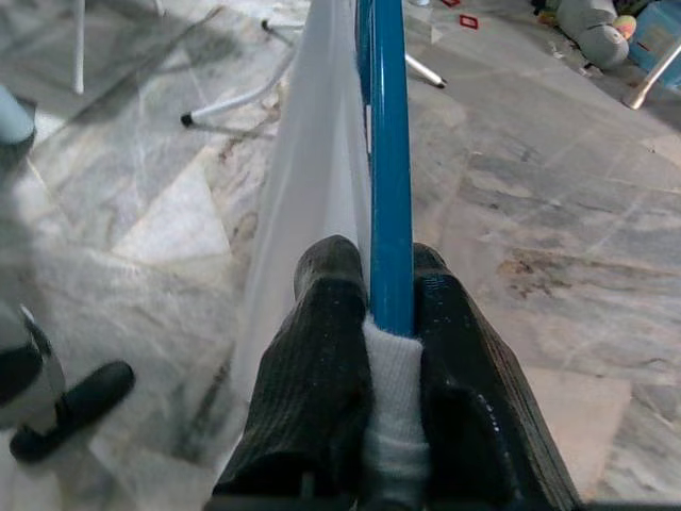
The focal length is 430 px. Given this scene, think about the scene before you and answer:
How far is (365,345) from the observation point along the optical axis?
2.43 inches

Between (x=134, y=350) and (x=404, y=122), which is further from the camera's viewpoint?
(x=134, y=350)

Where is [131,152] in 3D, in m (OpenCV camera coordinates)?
(-0.489, -0.229, 1.031)

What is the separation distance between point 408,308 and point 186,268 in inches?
35.33

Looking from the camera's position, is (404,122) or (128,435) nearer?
(404,122)

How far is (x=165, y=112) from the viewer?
1.116m

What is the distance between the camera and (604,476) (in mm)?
839

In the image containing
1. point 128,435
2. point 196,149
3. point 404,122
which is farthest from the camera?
point 196,149

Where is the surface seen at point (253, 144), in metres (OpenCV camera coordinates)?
(-0.216, -0.268, 1.110)

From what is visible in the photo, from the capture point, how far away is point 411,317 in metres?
0.066

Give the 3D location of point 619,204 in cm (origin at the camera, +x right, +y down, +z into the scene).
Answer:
(80.1, -12.8, 123.7)

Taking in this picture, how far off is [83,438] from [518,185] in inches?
45.00

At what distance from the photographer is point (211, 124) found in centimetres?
112.0

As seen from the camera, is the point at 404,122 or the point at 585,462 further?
the point at 585,462

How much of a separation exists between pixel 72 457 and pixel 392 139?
0.837m

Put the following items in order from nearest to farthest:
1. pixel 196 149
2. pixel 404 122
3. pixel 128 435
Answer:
1. pixel 404 122
2. pixel 128 435
3. pixel 196 149

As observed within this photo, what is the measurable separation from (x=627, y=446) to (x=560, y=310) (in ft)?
0.971

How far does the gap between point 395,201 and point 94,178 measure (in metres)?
1.073

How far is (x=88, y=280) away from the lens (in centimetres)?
85.8

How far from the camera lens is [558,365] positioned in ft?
3.064

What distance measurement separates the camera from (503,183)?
3.918ft

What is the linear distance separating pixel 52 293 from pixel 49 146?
0.381m

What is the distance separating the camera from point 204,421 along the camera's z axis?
30.01 inches
